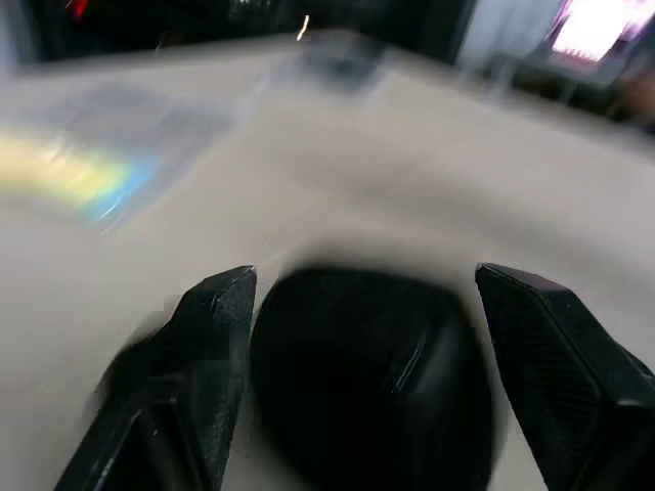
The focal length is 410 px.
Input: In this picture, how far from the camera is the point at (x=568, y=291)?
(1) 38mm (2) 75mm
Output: (2)
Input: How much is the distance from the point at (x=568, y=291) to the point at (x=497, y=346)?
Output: 20mm
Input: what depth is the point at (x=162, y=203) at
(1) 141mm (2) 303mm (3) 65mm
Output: (2)
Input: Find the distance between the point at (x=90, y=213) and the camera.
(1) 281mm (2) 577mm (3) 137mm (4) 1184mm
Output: (1)
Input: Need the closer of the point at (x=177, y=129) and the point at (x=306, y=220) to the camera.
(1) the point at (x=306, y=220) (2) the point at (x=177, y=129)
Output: (1)
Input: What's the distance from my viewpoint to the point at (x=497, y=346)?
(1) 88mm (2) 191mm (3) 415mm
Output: (1)
